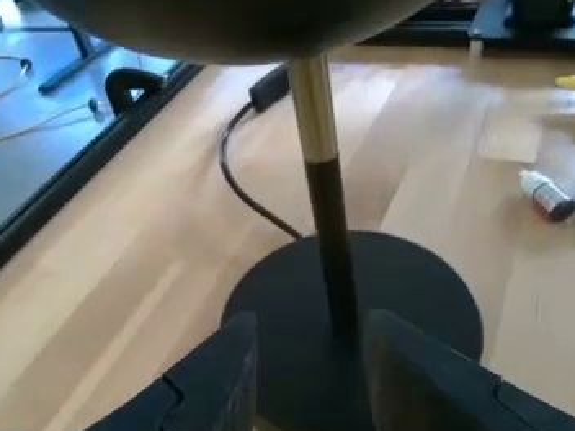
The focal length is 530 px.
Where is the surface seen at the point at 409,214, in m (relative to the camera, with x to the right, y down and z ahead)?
(0.092, 0.000, 0.414)

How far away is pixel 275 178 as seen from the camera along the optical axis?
47.2 cm

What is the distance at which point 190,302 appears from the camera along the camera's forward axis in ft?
1.233

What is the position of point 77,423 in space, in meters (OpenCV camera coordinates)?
(-0.131, 0.130, 0.312)

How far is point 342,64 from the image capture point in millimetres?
615

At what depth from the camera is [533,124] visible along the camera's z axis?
47.4cm

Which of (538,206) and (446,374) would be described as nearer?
(446,374)

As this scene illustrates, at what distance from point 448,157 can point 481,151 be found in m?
0.027

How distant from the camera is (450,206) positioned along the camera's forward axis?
1.356 feet

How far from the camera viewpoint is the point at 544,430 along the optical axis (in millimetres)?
61

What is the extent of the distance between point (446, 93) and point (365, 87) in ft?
0.272

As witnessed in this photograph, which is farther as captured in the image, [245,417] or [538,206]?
[538,206]

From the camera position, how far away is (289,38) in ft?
0.451

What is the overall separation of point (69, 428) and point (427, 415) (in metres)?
0.301

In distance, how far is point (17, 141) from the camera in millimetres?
2493

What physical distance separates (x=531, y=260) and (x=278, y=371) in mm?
189

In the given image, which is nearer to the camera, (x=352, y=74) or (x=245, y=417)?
(x=245, y=417)

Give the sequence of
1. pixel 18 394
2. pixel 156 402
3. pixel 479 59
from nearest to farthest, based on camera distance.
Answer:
pixel 156 402, pixel 18 394, pixel 479 59

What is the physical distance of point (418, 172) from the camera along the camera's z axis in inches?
17.71

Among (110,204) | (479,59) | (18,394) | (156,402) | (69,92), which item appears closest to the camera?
(156,402)

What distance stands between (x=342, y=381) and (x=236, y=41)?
0.201 m

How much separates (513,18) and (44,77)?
2979 mm

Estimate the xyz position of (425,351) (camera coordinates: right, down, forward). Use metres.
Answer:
(0.022, 0.022, 0.084)
